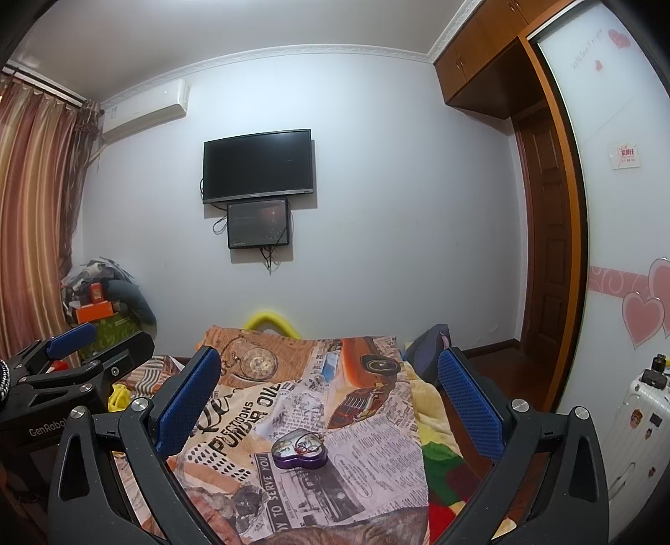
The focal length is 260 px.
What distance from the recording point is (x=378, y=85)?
1511mm

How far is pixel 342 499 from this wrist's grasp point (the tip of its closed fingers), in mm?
352

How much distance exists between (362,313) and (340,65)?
6.107 feet

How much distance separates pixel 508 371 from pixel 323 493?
189.0 centimetres

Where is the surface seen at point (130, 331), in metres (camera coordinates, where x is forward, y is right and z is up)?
(1.439, -1.414, -0.391)

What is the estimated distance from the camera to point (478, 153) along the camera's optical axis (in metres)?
1.614

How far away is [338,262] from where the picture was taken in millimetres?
1663

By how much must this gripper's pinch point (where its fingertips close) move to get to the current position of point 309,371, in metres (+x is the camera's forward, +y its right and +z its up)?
(0.719, -0.060, -0.285)

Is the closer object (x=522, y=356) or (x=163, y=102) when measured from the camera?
(x=163, y=102)

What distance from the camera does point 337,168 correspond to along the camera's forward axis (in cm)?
158.6

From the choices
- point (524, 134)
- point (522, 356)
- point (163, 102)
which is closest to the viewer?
point (163, 102)

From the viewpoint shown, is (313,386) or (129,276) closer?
(313,386)

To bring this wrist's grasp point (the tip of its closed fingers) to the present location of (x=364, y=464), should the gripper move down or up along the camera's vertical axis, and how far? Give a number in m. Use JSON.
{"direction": "down", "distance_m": 0.304}

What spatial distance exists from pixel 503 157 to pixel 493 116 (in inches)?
15.10

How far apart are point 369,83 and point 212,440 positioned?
2.142 metres

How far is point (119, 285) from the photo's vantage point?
52.69 inches

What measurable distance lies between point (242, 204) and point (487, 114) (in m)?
2.105

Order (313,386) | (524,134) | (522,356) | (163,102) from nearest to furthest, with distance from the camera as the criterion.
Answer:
(313,386) → (163,102) → (524,134) → (522,356)

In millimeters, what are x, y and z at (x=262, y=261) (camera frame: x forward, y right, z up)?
(1637, -414, 103)

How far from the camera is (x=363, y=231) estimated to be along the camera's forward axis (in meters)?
1.646

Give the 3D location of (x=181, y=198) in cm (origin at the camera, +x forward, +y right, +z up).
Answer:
(154.6, -101.6, 55.0)

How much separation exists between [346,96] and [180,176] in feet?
4.298

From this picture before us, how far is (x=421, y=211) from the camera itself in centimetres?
165.0

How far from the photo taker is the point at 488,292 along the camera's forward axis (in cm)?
176.6

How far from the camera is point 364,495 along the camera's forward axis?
0.962ft

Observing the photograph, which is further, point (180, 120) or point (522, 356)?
point (522, 356)

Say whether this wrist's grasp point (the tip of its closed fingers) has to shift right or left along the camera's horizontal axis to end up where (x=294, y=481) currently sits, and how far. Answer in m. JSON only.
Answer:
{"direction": "left", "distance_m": 0.058}
